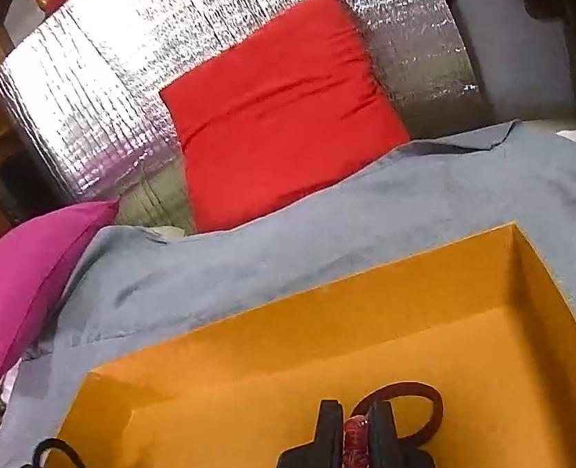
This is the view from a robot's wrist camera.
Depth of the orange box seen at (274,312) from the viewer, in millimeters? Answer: 277
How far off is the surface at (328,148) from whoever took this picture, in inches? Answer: 26.6
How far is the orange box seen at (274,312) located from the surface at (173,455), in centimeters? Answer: 14.1
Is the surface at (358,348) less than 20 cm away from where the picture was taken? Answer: No
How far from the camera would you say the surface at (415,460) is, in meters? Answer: 0.084
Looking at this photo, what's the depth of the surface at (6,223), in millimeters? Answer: 872
